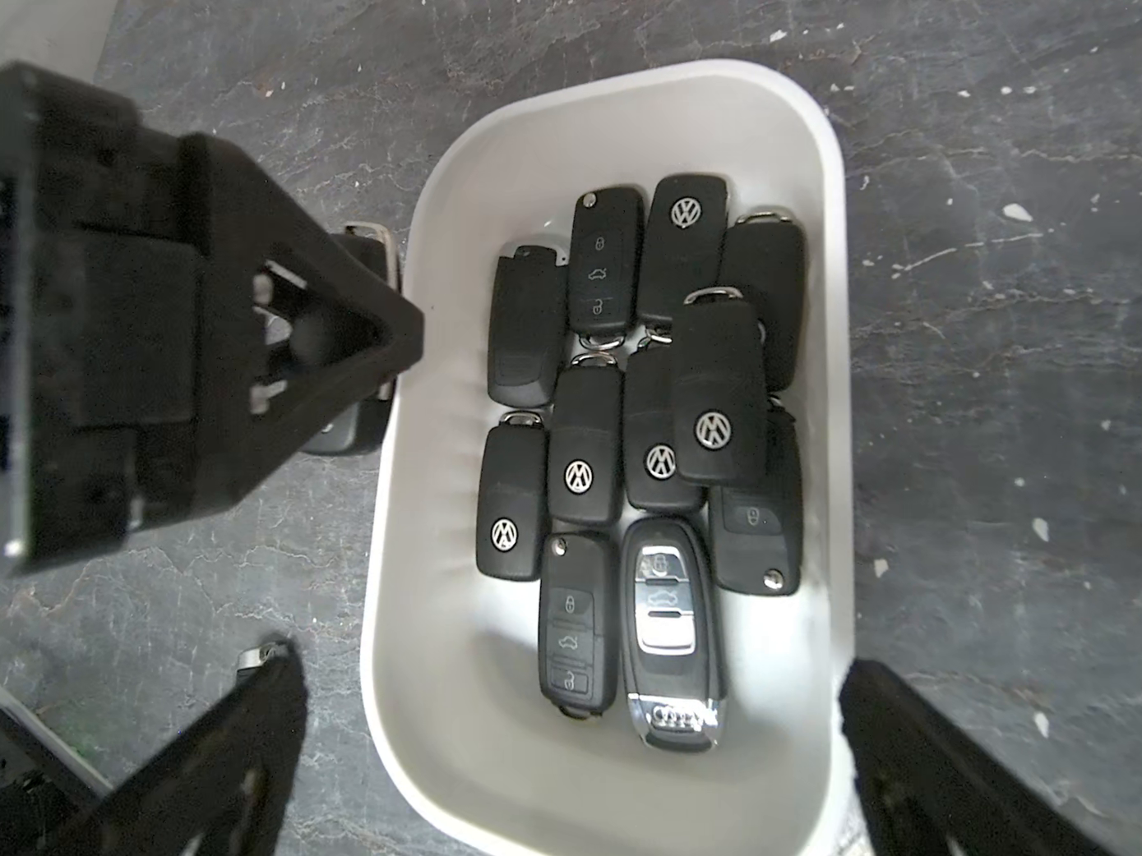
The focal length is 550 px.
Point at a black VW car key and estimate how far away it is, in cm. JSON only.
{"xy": [689, 196], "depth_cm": 23.5}
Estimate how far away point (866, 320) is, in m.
0.22
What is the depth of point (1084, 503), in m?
0.18
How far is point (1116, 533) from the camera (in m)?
0.18
